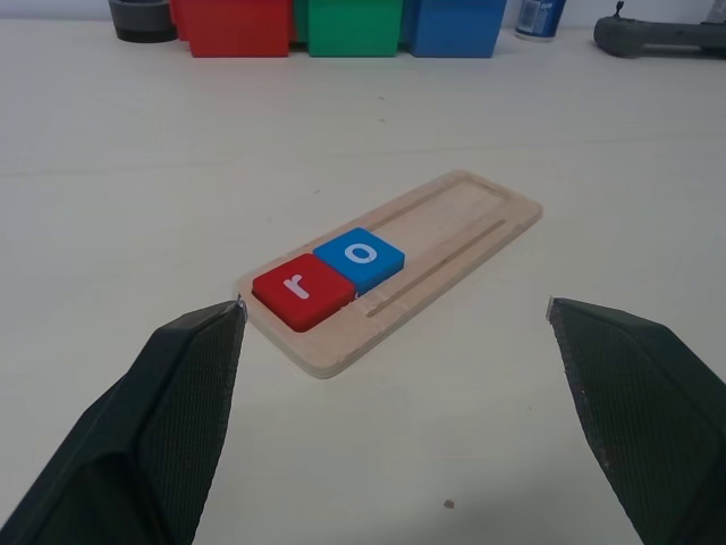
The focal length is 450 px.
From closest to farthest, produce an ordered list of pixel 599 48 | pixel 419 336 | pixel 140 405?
pixel 140 405, pixel 419 336, pixel 599 48

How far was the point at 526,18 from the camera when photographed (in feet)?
2.052

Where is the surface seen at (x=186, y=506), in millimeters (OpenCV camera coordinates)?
(-27, 36, 69)

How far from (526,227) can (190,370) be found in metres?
0.223

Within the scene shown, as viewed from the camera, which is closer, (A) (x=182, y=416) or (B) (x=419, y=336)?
(A) (x=182, y=416)

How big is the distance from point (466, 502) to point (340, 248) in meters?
0.119

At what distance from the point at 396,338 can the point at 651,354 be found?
0.378 ft

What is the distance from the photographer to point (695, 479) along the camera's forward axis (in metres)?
0.061

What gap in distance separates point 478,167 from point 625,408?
255 mm

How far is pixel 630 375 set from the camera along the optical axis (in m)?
0.074

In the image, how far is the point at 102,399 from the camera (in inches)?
2.53

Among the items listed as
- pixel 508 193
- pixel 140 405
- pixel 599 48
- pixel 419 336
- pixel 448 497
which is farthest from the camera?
pixel 599 48

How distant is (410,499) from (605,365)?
0.243 feet

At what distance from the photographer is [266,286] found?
0.186m

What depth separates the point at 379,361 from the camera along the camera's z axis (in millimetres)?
171

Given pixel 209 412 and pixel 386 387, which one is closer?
pixel 209 412

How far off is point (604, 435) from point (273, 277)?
139 millimetres

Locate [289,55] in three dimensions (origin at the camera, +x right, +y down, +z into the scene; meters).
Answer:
(-0.080, -0.244, 0.493)

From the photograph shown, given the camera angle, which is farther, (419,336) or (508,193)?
(508,193)

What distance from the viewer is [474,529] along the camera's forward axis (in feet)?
0.406

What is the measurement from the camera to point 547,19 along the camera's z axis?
611 mm

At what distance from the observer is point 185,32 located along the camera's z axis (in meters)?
0.471

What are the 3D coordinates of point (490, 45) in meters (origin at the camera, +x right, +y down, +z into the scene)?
(0.152, -0.273, 0.529)
